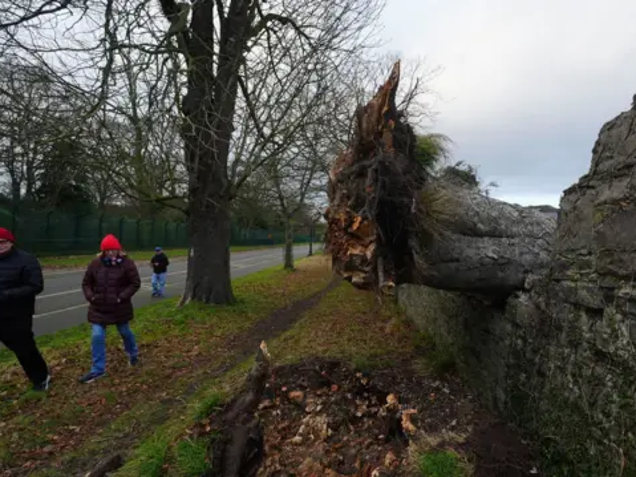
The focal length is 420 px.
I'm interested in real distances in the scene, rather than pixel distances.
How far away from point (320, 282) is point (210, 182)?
24.5ft

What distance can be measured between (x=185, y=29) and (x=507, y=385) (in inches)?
358

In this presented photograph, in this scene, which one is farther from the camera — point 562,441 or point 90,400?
point 90,400

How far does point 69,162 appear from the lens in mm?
8735

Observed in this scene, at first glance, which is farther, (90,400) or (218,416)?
(90,400)

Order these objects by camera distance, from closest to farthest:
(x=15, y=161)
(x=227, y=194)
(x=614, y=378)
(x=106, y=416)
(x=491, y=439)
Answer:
(x=614, y=378) < (x=491, y=439) < (x=106, y=416) < (x=15, y=161) < (x=227, y=194)

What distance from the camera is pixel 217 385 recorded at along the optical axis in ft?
17.0

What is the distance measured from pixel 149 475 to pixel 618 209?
385cm

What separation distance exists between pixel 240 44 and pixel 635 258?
8374mm

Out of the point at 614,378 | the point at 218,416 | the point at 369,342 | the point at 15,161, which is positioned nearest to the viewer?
the point at 614,378

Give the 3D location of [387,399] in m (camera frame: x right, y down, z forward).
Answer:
(0.71, 1.64, 4.25)

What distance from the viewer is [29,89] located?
7.54 meters

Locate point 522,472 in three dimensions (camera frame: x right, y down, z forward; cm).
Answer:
(143, 163, 285)

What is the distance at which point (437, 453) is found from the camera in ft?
9.98

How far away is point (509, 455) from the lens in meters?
2.98

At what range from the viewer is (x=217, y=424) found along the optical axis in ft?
12.1

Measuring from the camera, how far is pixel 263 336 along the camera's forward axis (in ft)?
26.3

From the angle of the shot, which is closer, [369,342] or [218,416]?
[218,416]

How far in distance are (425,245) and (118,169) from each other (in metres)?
7.65

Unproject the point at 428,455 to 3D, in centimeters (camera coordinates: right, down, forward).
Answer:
(81, 159, 304)

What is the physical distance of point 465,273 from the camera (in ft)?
11.6

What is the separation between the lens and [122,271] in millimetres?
5760

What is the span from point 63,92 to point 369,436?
741cm
